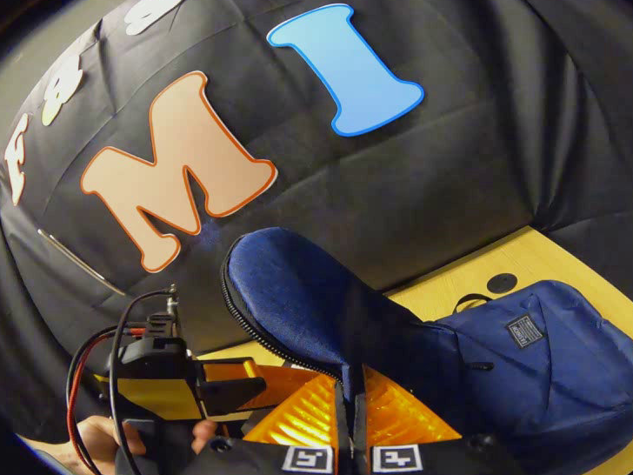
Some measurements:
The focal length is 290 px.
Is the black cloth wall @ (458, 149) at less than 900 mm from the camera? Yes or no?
Yes.

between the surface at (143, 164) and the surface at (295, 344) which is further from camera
The surface at (143, 164).

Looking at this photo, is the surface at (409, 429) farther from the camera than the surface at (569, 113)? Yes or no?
No.

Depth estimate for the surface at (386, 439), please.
69 mm.

